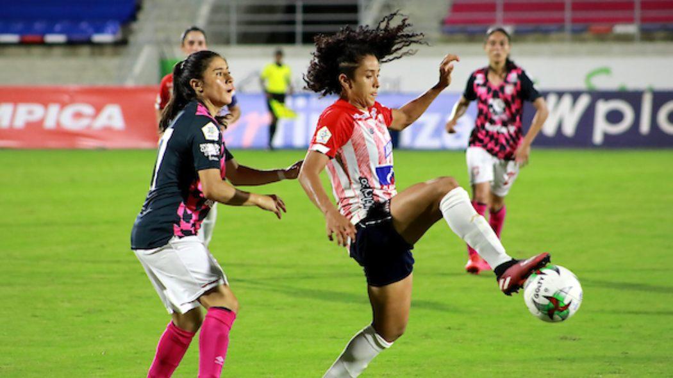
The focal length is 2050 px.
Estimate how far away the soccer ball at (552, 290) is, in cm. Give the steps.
Endpoints: (523, 293), (583, 293)
Actual size ≈ 28.8 cm
Size in pixels = 583 − 523 = 60 px
Distance = focal length × actual size / size in pixels = 2050 × 28.8 / 60 = 984.0 cm
